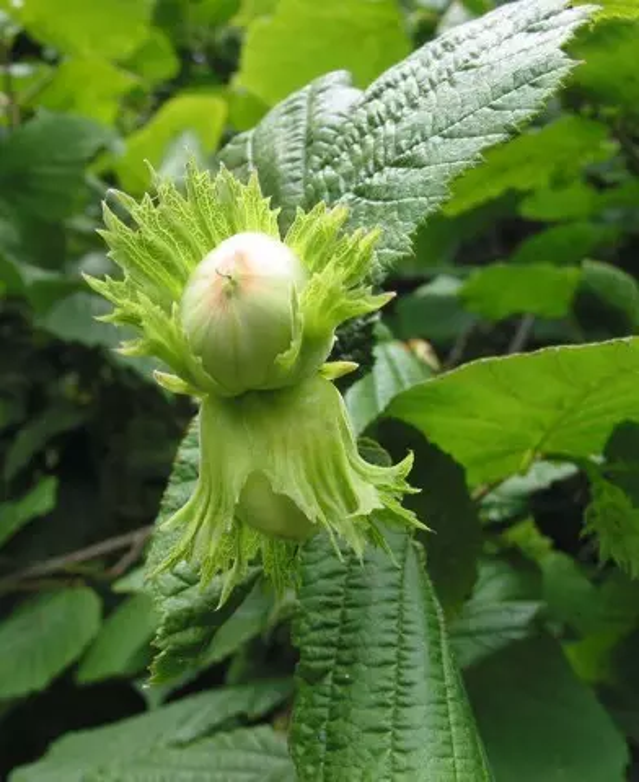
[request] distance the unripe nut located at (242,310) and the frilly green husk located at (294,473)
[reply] around 2.0cm
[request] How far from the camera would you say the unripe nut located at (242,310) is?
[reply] around 18.1cm
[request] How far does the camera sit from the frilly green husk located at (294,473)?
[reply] around 18.7cm
